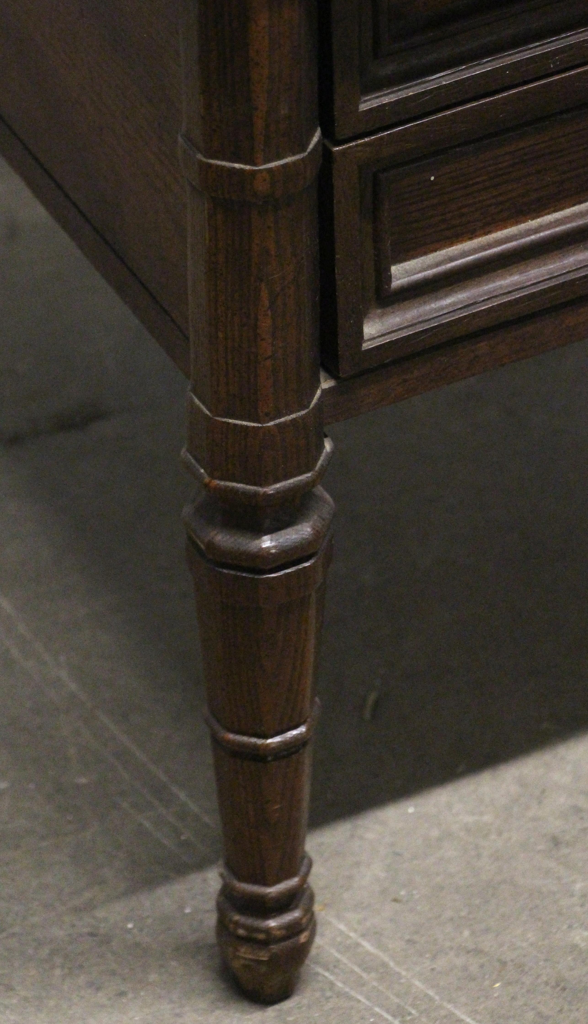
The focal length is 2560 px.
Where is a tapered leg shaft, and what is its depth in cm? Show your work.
Pixel: (263, 751)
Endpoints: (267, 1001), (316, 493)
Size in pixels = √((316 − 267)² + (1001 − 493)²) = 510 px
Real size ≈ 22.0 cm
Depth = focal length × real size ÷ size in pixels = 2560 × 22.0 ÷ 510 = 110.4 cm
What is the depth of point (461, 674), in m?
1.397
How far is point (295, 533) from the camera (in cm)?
104.3
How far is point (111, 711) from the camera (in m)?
1.378
